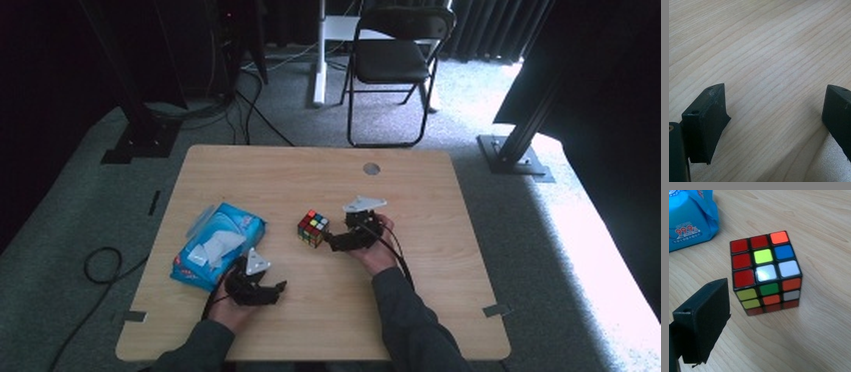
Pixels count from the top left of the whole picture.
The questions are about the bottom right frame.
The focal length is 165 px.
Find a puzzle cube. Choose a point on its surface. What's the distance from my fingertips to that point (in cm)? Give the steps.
Where the fingertips would meet: at (790, 290), depth ≈ 11.2 cm
Puzzle cube: at (766, 270), depth ≈ 13.2 cm
Forward = object depth − fingertip depth = 13.2 − 11.2 = 2.0 cm
Right of the fingertips ≈ -1.7 cm
Down from the fingertips ≈ -1.5 cm
Distance = √(forward² + right² + down²) = √(2.0² + (-1.7)² + (-1.5)²) = 3.0 cm
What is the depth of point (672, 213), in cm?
19.1
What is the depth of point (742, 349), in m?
0.154
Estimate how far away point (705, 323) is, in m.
0.071
